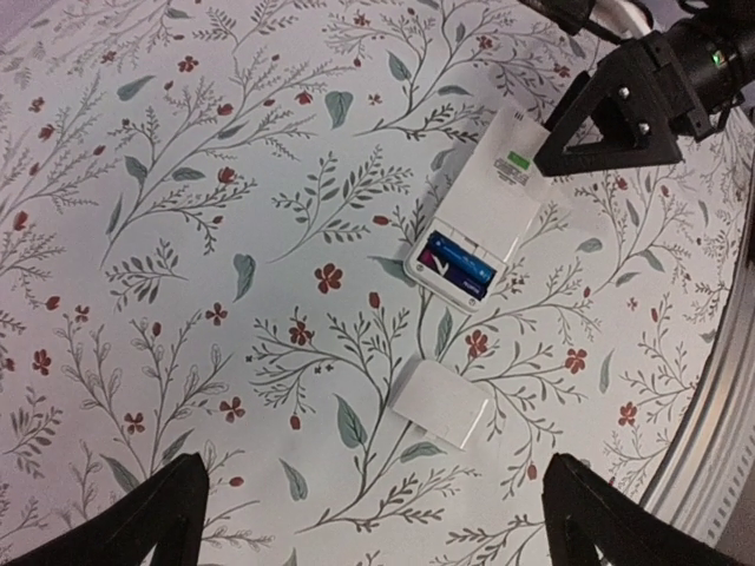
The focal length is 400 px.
Query: Operator check: the blue battery at [473, 265] left or right of TCP?
Result: right
Query: For the small green label at [514, 158], what's the left/right correction for the gripper? Report lengths in centimeters. Count right as positive.
Result: +9.0
Query: What is the depth gap between the gripper fingertips and the small green label at [514, 158], along the approach direction only? Report lengths in centimeters.
Result: 19.0
Query: how far forward along the gripper's pointing direction is the blue battery at [473, 265] relative to the finger tips
Report lengths in centimeters.
Result: 14.9
